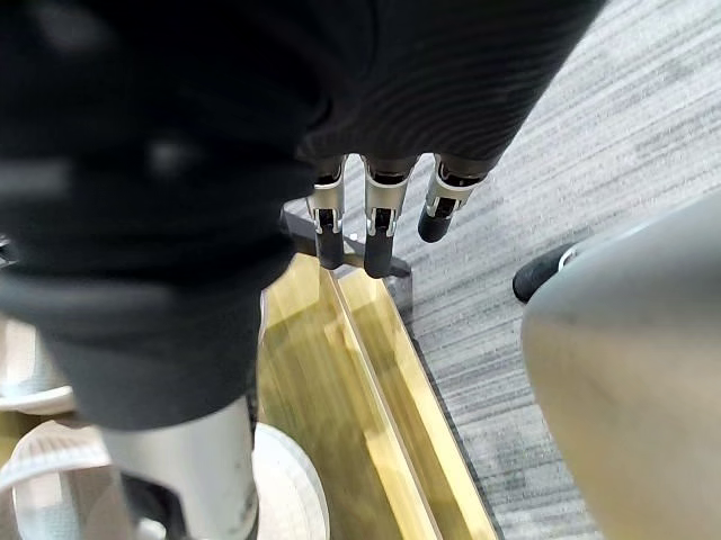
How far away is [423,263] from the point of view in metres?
0.55

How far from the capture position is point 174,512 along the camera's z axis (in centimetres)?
6.7

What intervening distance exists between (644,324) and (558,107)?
1.608 feet

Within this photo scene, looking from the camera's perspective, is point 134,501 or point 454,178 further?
point 454,178

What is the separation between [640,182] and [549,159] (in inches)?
4.48

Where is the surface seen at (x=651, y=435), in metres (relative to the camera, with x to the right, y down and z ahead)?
(0.099, 0.050, 0.110)

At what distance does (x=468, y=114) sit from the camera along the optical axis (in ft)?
0.22

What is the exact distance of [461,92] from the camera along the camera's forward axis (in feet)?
0.20

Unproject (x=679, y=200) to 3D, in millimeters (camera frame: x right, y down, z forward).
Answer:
(410, -106, 416)

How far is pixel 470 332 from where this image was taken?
20.48 inches

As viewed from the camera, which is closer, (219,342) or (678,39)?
(219,342)

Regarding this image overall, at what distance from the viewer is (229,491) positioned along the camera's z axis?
0.237 feet

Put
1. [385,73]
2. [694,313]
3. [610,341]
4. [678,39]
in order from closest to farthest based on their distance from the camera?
[385,73], [694,313], [610,341], [678,39]

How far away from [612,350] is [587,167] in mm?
448

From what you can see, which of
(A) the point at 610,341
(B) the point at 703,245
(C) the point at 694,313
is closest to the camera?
(B) the point at 703,245

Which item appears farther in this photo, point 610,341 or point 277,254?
point 610,341

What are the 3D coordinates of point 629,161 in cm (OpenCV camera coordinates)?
(36.4, -16.3, 44.0)

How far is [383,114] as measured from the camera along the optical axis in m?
0.06

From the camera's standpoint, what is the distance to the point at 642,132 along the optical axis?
436 millimetres

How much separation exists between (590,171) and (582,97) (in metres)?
0.11

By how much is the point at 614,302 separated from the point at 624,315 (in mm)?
15

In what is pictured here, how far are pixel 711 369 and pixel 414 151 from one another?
0.11 m

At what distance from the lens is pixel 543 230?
0.48 m
